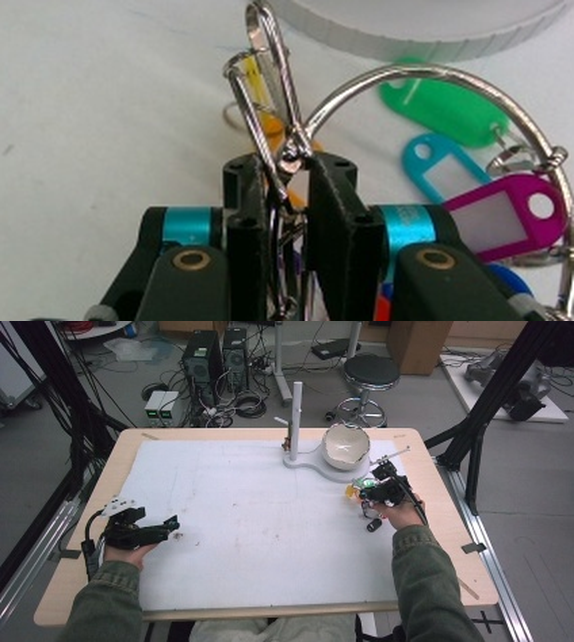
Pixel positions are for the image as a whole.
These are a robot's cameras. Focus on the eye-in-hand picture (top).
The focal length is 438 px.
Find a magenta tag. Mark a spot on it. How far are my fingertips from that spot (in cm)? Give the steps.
Where the fingertips would meet: at (274, 199), depth ≈ 11.2 cm
Magenta tag: at (508, 213), depth ≈ 9.1 cm
Ahead = object depth - fingertip depth = 9.1 - 11.2 = -2.1 cm
Right of the fingertips ≈ 4.8 cm
Down from the fingertips ≈ 0.2 cm
Total distance = √(ahead² + right² + down²) = √((-2.1)² + 4.8² + 0.2²) = 5.2 cm
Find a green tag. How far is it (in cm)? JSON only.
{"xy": [444, 109], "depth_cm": 16.1}
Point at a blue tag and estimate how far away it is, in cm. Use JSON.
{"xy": [438, 161], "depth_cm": 15.8}
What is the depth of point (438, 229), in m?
0.08
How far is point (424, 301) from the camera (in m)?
0.06
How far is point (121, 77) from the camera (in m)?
0.17
